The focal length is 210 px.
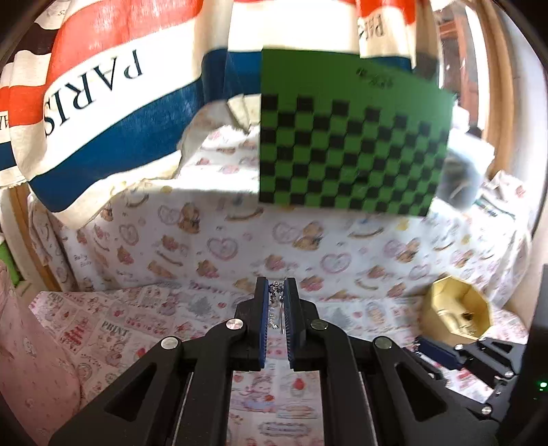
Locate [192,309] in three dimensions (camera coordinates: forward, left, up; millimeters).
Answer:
(237, 101, -102)

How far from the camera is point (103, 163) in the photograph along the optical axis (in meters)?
0.161

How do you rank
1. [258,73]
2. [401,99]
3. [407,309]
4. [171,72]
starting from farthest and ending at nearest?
1. [407,309]
2. [258,73]
3. [171,72]
4. [401,99]

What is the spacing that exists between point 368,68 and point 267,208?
15.7 cm

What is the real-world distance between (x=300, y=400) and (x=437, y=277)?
26.0 centimetres

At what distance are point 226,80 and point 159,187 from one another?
0.136 meters

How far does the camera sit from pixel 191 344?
67 mm

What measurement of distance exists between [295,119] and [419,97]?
0.109 meters

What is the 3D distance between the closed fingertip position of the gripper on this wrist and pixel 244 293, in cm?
15.3

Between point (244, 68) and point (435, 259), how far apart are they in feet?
1.154

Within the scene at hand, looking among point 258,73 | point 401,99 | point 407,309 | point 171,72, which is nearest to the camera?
point 401,99

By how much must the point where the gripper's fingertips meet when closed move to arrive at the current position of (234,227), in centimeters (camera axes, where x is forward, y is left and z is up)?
(8.9, 4.0, 3.6)

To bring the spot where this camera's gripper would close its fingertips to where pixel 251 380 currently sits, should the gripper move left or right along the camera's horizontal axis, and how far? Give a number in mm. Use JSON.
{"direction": "left", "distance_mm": 20}

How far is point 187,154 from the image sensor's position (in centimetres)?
18.3

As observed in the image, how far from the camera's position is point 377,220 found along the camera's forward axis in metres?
0.204

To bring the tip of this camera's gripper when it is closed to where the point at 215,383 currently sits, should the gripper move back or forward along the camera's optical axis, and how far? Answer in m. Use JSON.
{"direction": "back", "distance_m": 0.084}

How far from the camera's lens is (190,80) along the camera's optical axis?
166 millimetres

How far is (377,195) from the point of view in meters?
0.169

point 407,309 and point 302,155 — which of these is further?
point 407,309

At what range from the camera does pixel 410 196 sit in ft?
0.544

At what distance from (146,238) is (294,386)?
24.0 centimetres

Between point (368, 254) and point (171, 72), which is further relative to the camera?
point (368, 254)

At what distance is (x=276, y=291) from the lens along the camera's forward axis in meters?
0.136

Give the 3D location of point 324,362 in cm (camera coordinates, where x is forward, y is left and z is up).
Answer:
(6.0, -1.8, -4.5)

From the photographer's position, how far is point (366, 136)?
0.464 feet

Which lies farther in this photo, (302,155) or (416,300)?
(416,300)

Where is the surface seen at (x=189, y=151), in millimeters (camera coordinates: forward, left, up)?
(184, 81, 75)
